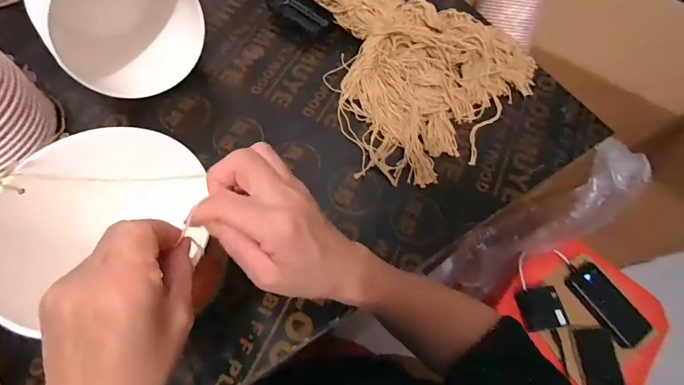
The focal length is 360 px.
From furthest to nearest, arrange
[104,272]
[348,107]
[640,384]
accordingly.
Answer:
1. [640,384]
2. [348,107]
3. [104,272]

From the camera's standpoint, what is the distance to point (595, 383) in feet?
2.249

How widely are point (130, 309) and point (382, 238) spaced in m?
0.281

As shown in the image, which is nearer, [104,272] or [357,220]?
[104,272]

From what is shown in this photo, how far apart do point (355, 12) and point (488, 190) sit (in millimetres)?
311

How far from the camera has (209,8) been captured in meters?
0.562

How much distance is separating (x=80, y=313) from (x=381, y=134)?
370mm

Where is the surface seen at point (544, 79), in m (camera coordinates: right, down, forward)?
(0.297, -0.167, 0.525)

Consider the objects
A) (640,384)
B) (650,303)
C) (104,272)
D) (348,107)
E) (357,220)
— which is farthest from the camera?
(650,303)

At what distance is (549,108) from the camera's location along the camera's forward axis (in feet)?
1.667

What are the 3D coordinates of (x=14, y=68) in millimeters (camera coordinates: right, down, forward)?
(-378, -143, 412)

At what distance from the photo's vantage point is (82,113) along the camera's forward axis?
0.460 metres

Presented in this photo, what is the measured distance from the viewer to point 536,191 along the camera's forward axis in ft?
2.619

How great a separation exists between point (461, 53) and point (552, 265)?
51.2 centimetres

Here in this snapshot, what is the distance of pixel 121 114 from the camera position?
1.515ft

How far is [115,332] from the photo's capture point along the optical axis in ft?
0.589

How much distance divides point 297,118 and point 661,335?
0.805m

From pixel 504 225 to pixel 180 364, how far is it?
704mm

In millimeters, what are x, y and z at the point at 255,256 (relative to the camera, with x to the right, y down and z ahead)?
(-59, 44, 247)

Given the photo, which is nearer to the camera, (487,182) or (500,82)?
(487,182)

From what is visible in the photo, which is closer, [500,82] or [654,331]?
[500,82]

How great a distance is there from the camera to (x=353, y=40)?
54.4 centimetres

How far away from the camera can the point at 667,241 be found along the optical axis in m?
0.756
